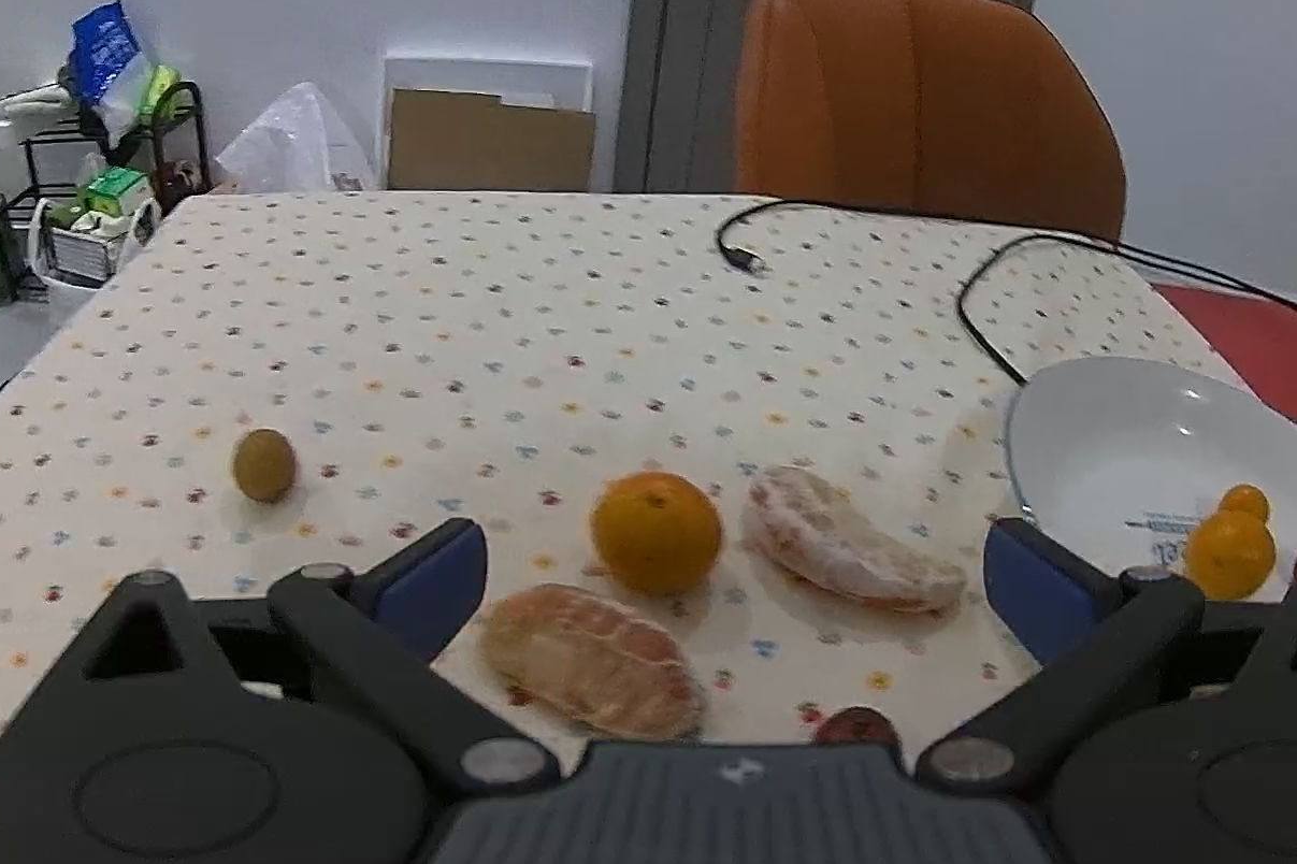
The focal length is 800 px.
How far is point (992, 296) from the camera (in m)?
0.480
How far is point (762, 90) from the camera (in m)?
0.577
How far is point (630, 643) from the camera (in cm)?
21.6
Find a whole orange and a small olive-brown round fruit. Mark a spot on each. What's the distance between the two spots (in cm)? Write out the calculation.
Whole orange: pixel (654, 523), depth: about 24.4 cm
Small olive-brown round fruit: pixel (267, 465), depth: about 25.2 cm
Gap across the image: about 14.5 cm
Depth gap = 25.2 - 24.4 = 0.8 cm
Distance = sqrt(gap across the image^2 + depth gap^2) = sqrt(14.5^2 + 0.8^2) = 14.5 cm
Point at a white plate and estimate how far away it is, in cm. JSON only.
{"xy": [1121, 451], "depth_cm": 34.3}
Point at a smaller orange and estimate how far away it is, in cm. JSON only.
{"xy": [1240, 500], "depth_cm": 29.9}
